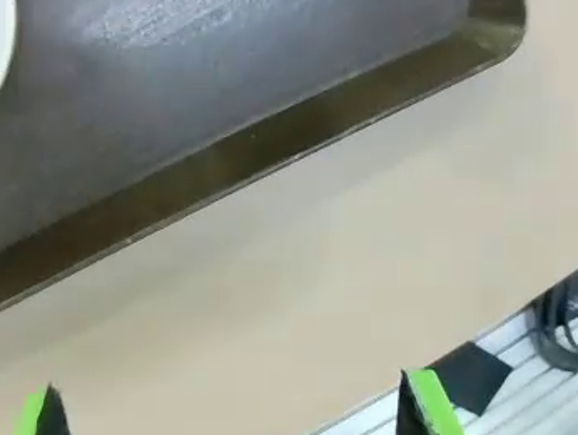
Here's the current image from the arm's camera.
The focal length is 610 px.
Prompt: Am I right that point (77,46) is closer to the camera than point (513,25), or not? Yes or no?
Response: yes

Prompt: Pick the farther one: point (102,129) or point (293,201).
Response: point (293,201)

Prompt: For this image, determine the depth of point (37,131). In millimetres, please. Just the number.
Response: 256

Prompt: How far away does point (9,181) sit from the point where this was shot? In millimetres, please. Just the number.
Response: 257

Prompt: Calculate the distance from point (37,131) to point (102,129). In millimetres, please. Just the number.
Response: 30

